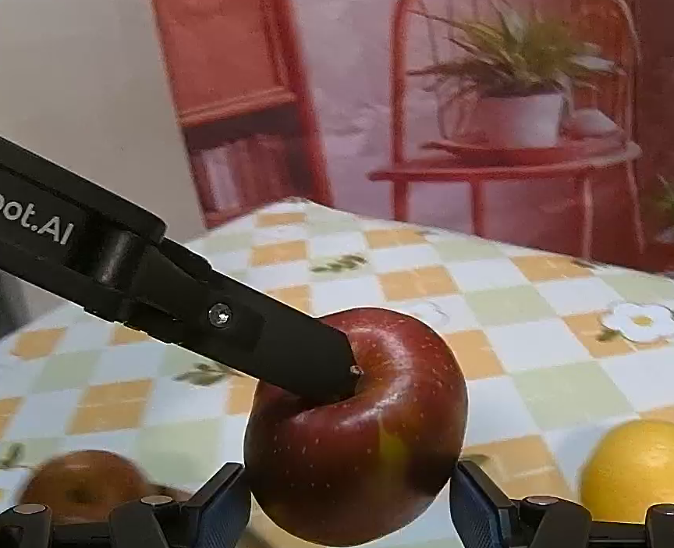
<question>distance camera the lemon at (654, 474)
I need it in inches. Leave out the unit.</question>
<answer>6.6</answer>
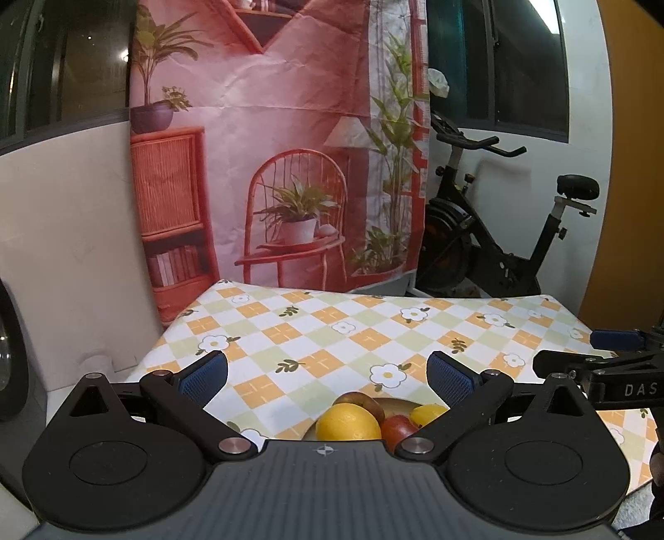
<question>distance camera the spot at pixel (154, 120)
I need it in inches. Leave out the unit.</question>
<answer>25.6</answer>
